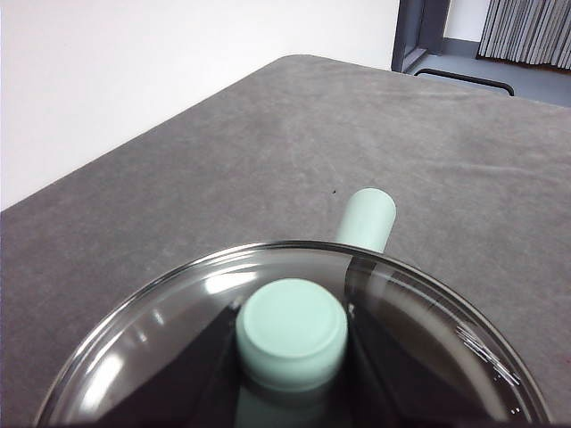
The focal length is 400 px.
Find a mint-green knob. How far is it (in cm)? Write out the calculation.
Location: (292, 323)
Opposite edges: (291, 278), (291, 390)
Span in the image = 390 - 278 = 112 px
Actual span ≈ 3.0 cm
Distance = focal length * actual span / span in the image = 400 * 3.0 / 112 = 10.7 cm
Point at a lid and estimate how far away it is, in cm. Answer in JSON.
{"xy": [444, 334], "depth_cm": 16.1}
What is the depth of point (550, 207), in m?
0.436
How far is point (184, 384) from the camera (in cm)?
7.8
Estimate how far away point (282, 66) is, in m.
0.754
